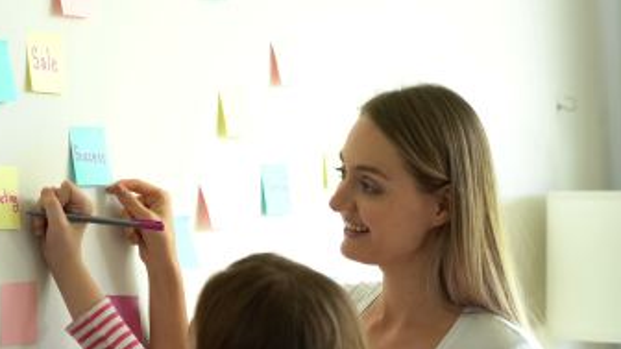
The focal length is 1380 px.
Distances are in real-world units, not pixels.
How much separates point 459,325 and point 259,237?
0.48 meters

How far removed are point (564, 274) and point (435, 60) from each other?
23.2 inches

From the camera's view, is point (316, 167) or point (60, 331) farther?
point (316, 167)

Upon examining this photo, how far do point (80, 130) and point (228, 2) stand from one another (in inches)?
15.9

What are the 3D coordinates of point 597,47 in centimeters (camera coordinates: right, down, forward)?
(69, -31, 345)

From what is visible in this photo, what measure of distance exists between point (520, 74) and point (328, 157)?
0.77m

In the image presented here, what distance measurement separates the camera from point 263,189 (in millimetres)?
2325

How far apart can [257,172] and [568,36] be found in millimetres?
1242

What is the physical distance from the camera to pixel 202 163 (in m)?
2.19

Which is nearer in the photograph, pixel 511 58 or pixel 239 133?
pixel 239 133

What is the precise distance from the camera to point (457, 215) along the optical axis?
1.95 m

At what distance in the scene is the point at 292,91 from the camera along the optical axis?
2.39 meters

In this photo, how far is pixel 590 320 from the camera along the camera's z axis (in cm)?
298

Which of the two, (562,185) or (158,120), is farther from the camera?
(562,185)

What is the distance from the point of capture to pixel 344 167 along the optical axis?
6.73 feet

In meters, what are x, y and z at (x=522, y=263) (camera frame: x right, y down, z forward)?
(0.47, 0.20, 3.10)

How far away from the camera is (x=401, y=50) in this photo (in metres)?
2.67

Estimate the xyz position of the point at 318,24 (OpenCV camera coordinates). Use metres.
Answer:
(0.01, -0.26, 2.45)

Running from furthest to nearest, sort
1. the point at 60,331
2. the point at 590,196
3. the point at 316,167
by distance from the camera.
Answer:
the point at 590,196 → the point at 316,167 → the point at 60,331

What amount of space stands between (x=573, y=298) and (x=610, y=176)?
0.62m

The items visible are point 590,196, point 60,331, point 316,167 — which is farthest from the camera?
point 590,196

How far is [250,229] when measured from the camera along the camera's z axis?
90.8 inches

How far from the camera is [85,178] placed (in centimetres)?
197
